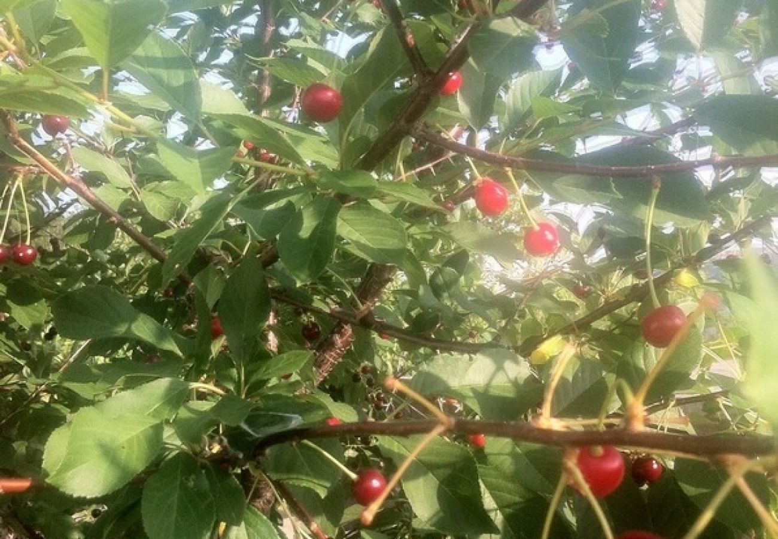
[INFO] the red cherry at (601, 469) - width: 0.018 m
